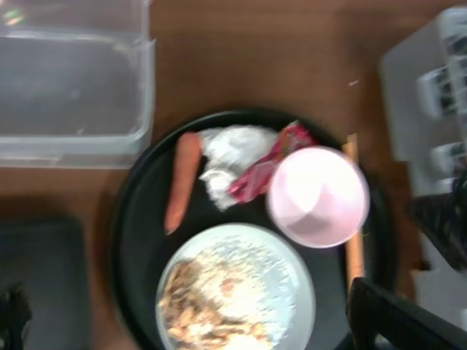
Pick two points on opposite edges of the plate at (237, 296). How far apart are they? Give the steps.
True size ≈ 18.9 cm
Opposite edges: (157, 292), (314, 292)
Size in pixels = 314 − 157 = 157 px
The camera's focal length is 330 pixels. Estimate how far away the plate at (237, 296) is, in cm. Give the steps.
Distance from the camera = focal length × true size / size in pixels = 330 × 18.9 / 157 = 39.7 cm
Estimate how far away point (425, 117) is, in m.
0.416
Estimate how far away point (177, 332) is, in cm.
37.3
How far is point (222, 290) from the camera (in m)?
0.390
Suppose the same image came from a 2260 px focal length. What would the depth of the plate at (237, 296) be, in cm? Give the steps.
Distance from the camera = focal length × true size / size in pixels = 2260 × 18.9 / 157 = 272.1 cm
